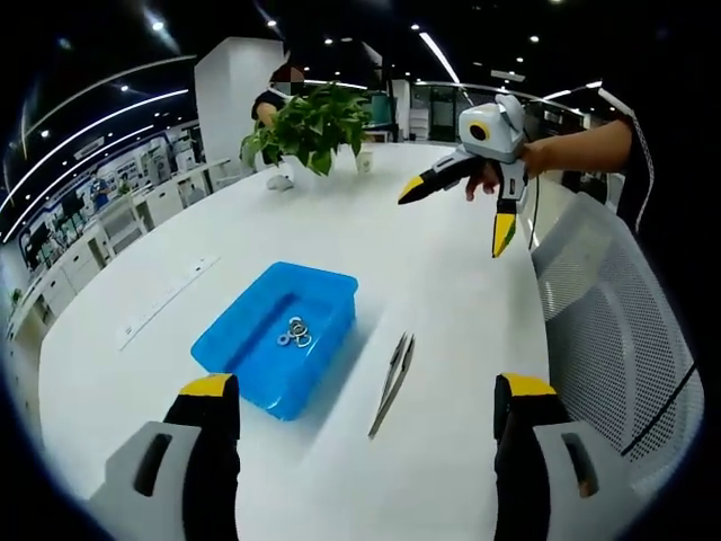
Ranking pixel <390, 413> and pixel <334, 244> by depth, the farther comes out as pixel <334, 244>.
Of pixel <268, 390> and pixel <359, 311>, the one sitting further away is pixel <359, 311>.
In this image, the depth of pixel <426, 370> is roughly 22.2 centimetres.
